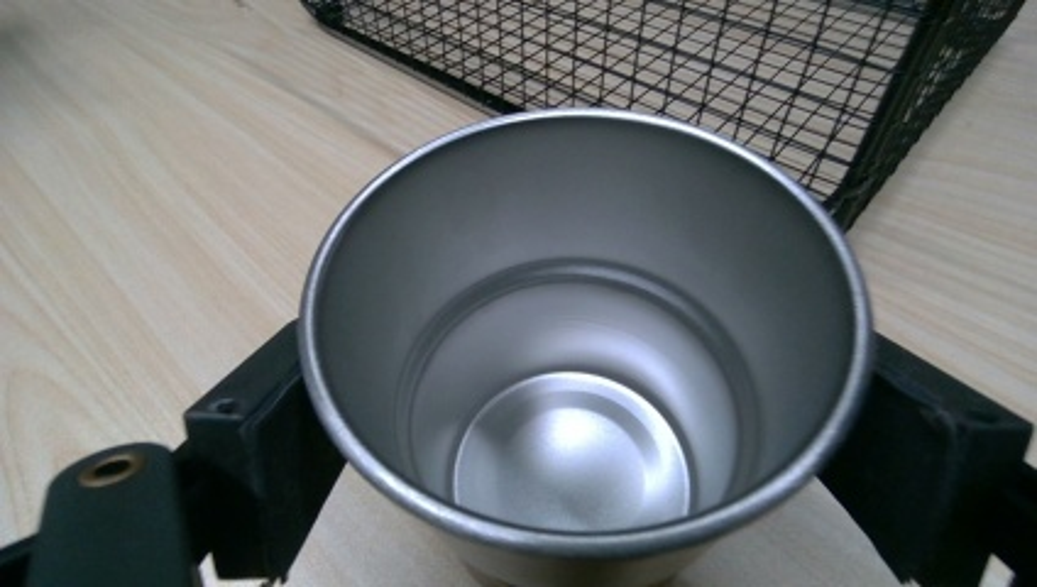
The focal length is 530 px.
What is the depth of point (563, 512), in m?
0.102
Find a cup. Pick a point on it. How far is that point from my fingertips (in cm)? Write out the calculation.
Where the fingertips would meet: at (559, 324), depth ≈ 11.2 cm
Cup: at (585, 341), depth ≈ 11.5 cm
Forward = object depth - fingertip depth = 11.5 - 11.2 = 0.3 cm
Right of the fingertips ≈ 0.6 cm
Down from the fingertips ≈ 0.4 cm
Straight-line distance = √(forward² + right² + down²) = √(0.3² + 0.6² + 0.4²) = 0.8 cm
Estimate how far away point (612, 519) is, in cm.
10.1
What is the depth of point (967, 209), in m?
0.193
